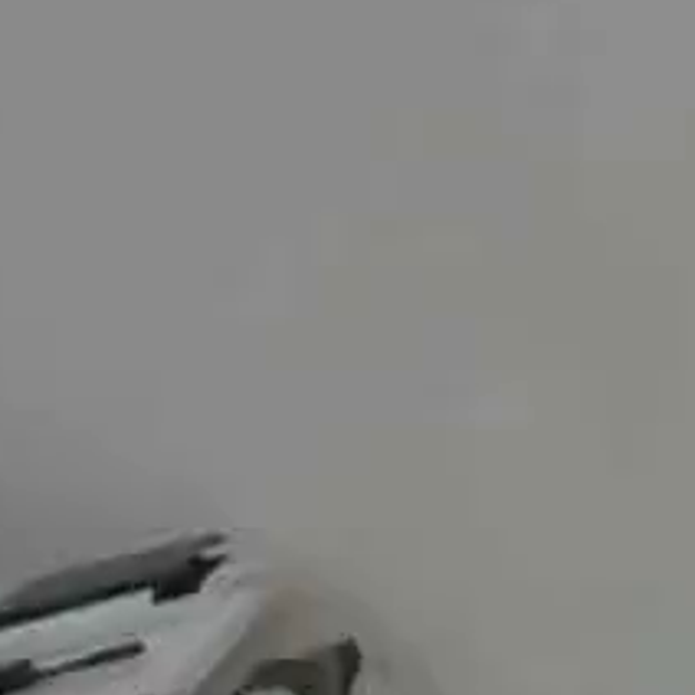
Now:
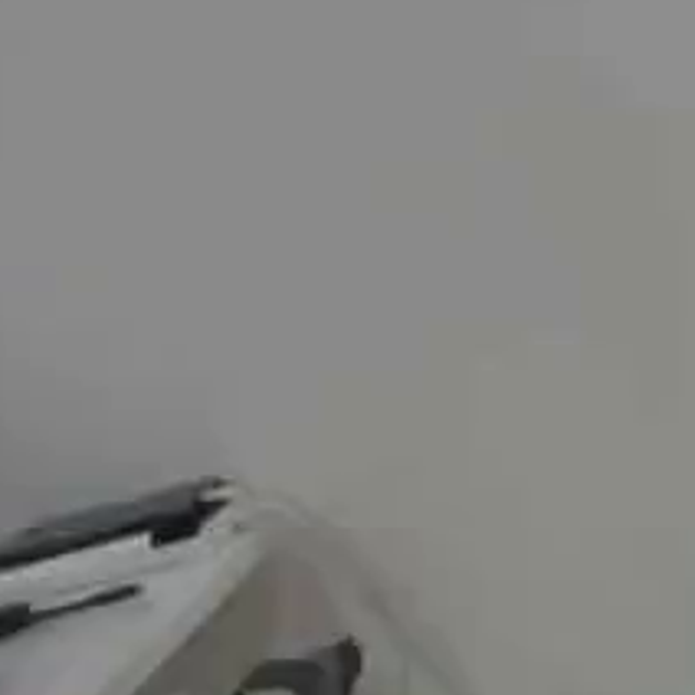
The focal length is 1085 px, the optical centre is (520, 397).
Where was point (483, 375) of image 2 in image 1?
[477, 433]
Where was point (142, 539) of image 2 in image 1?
[143, 596]
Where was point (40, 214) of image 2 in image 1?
[45, 278]
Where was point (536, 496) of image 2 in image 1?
[529, 551]
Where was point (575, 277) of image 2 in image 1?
[565, 337]
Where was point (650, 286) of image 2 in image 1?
[639, 347]
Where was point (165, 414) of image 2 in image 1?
[165, 472]
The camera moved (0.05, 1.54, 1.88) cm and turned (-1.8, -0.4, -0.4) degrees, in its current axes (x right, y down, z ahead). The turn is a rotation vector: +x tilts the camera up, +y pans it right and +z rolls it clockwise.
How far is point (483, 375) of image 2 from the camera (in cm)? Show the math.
Match in image 1: (477, 433)
Lens distortion: small
Corrected for the turn = (477, 433) rotated by (1.8, 0.4, 0.4) degrees = (484, 399)
Shift in y = 399 - 375 = 24 px
Pixels from centre = 399 - 397 = 2 px
Depth = (focal length * move down - pixels from centre * move ahead) / shift = (1085 * 1.54 - 2 * 1.88) / 24 = (1670.9 - 3.76) / 24 = 1667.14 / 24 = 69.5 cm
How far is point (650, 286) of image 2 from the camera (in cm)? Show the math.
Match in image 1: (639, 347)
Lens distortion: small
Corrected for the turn = (639, 347) rotated by (1.8, 0.4, 0.4) degrees = (647, 314)
Shift in y = 314 - 286 = 28 px
Pixels from centre = 314 - 397 = -83 px
Depth = (focal length * move down - pixels from centre * move ahead) / shift = (1085 * 1.54 - (-83) * 1.88) / 28 = (1670.9 - (-156.04)) / 28 = 1826.94 / 28 = 65.2 cm
